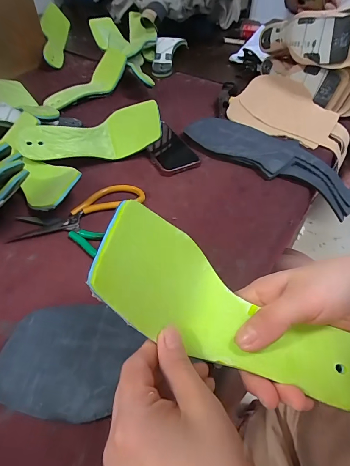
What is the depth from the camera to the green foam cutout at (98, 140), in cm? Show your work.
Opposite edges: (18, 151), (161, 120)
Actual size parallel to the image plane ≈ 24.2 cm
Size in pixels = √((161 - 18)² + (151 - 120)²) = 146 px
Focal length ≈ 290 px
Distance from the camera = focal length · actual size / size in pixels = 290 · 24.2 / 146 = 48.1 cm
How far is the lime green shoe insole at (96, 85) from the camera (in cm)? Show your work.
Opposite edges: (57, 109), (125, 55)
Actual size parallel to the image plane ≈ 19.8 cm
Size in pixels = √((125 - 57)² + (109 - 55)²) = 87 px
Distance from the camera = focal length · actual size / size in pixels = 290 · 19.8 / 87 = 66.0 cm
